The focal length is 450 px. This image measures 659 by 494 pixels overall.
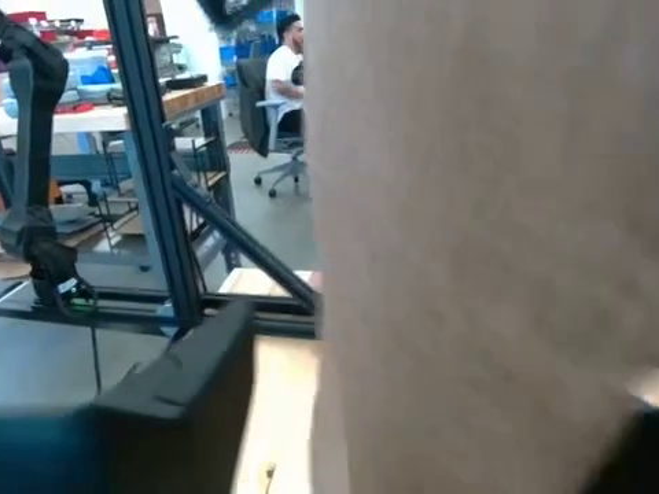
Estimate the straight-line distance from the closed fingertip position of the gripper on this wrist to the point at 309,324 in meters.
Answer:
0.51

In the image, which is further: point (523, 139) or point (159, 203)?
point (159, 203)

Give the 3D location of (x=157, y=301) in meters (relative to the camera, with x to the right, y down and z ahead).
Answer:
(-0.270, 0.085, 0.674)

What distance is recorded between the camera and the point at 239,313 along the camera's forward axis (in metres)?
0.09

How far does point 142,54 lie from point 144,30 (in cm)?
2.5

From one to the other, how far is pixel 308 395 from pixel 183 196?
0.946 ft

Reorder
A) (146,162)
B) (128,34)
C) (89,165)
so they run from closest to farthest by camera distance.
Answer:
(128,34) → (146,162) → (89,165)

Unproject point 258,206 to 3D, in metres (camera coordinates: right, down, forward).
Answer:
(-0.512, -0.290, 3.144)

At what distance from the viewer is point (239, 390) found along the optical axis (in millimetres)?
85

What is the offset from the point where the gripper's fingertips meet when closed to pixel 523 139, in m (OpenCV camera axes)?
(0.025, -0.032, -0.047)

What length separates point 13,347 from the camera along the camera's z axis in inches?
71.14

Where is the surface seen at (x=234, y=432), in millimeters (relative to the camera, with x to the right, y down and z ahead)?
(-18, 35, 81)

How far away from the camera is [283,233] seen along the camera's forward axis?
2703 mm

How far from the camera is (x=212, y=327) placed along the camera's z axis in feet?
0.27

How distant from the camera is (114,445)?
0.04 meters

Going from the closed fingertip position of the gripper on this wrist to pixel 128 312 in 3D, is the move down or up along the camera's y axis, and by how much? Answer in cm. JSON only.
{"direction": "down", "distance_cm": 8.3}

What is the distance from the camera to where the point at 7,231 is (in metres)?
0.61

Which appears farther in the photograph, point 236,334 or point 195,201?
point 195,201

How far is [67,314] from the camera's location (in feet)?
2.18

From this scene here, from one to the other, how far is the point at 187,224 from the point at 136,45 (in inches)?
8.76

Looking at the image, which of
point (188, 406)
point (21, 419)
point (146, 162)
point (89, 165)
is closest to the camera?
point (21, 419)

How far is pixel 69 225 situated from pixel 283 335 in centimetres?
164.7

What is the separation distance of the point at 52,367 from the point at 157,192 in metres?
1.55

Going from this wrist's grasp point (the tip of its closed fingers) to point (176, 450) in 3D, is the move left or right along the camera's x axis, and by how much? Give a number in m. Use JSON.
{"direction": "left", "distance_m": 0.019}

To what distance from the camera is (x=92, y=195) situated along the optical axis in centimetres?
197.9

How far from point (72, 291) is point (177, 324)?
202 millimetres

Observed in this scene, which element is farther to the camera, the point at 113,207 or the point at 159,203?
the point at 113,207
